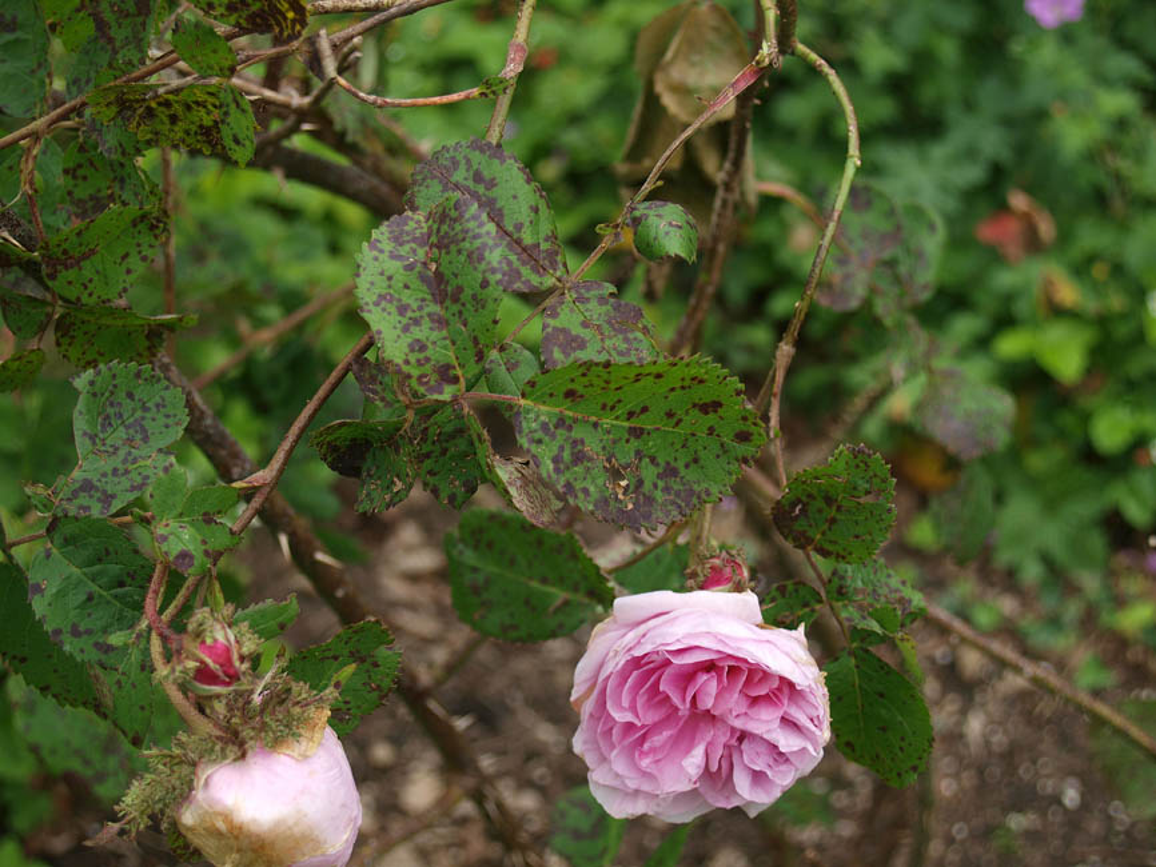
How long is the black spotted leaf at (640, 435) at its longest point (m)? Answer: around 0.061 meters
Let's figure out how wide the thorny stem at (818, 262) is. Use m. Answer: I'd say 0.003 meters.
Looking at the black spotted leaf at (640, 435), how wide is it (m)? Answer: My estimate is 0.040 meters.
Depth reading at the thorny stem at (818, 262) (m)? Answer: Roughly 0.459 meters from the viewpoint.
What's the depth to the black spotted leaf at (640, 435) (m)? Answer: 0.405 meters from the camera.
